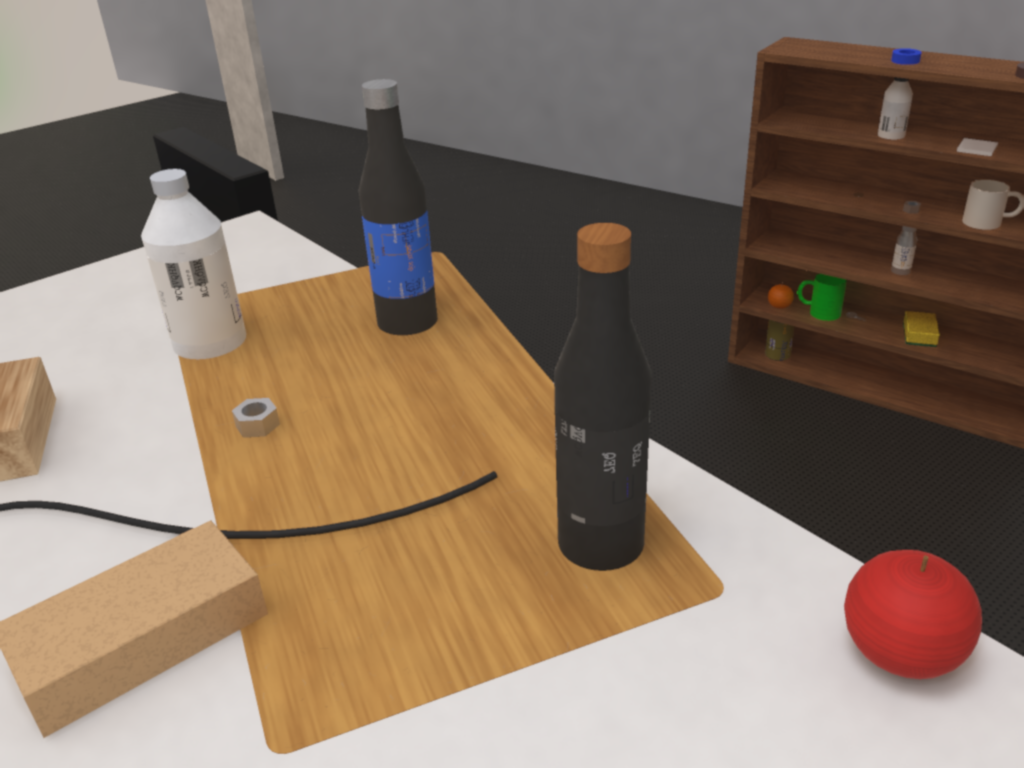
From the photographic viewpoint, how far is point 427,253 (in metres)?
0.880

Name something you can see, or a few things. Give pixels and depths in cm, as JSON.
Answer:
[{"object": "bottle", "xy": [395, 220], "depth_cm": 84.3}]

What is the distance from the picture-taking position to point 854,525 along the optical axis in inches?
77.94

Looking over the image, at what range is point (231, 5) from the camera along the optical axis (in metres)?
3.524

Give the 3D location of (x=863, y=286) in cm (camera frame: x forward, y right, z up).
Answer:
(237.6, 88.6, 24.6)

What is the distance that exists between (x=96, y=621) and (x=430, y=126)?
3745 mm

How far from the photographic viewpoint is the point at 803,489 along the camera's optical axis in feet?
6.835

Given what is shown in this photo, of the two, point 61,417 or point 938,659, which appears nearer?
point 938,659

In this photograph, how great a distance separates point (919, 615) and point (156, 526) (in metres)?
0.507

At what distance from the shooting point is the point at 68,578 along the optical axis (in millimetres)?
649

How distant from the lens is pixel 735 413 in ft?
7.663

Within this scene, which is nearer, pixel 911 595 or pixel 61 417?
pixel 911 595

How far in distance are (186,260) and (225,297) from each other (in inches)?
2.12

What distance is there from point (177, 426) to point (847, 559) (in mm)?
540

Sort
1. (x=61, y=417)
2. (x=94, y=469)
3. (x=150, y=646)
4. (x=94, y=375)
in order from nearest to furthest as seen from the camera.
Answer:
1. (x=150, y=646)
2. (x=94, y=469)
3. (x=61, y=417)
4. (x=94, y=375)

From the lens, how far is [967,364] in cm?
215.5

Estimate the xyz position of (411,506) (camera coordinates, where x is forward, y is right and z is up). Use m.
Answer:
(0.686, -0.073, -0.089)

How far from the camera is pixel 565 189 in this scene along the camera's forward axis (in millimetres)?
3616
